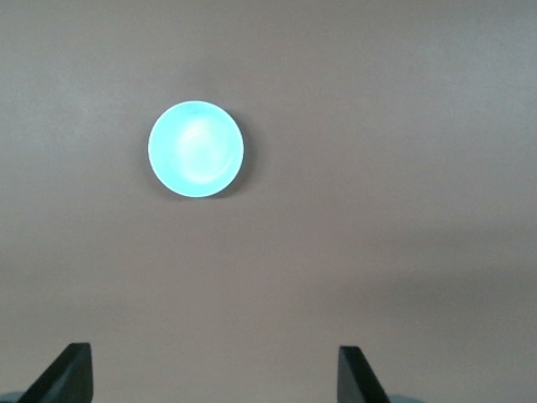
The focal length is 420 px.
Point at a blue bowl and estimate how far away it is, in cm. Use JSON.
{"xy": [196, 147], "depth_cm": 56.7}
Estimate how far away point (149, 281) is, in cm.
59.6
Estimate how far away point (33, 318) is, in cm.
61.1
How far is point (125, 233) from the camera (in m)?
0.59
